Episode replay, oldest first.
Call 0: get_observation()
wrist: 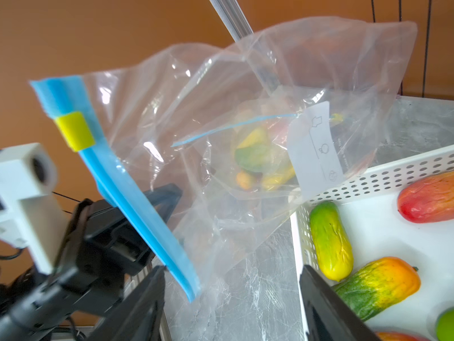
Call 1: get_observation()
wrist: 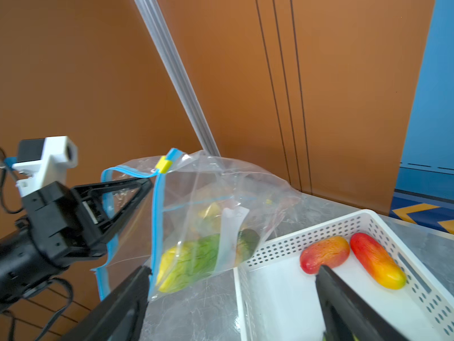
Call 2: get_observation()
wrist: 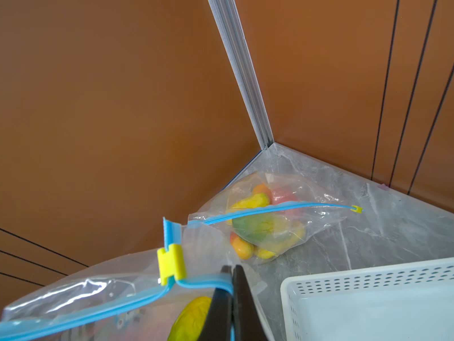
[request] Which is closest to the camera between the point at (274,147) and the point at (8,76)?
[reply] The point at (8,76)
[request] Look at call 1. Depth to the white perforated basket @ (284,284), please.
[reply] 45.7 cm
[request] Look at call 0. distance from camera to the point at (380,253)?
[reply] 29.3 cm
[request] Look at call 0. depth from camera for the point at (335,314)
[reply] 6.4 cm
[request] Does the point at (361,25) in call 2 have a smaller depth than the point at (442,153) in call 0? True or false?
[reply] False
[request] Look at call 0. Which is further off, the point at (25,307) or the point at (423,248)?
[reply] The point at (423,248)
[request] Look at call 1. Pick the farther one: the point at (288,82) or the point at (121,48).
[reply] The point at (121,48)
